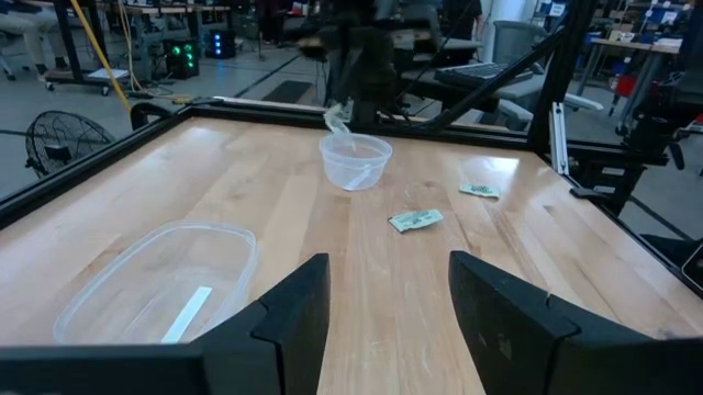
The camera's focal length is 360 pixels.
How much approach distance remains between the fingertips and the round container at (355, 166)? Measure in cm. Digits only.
38.6
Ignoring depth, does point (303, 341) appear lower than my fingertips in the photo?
yes
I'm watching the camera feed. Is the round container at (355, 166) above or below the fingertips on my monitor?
above
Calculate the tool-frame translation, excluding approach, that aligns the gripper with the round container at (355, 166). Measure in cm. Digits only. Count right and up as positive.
[-1.1, -6.8]
